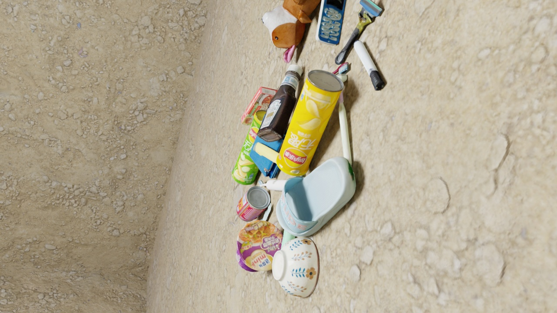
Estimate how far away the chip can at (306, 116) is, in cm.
77.5
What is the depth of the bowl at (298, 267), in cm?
77.5
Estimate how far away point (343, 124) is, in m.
0.72
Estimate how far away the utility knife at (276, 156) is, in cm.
92.9
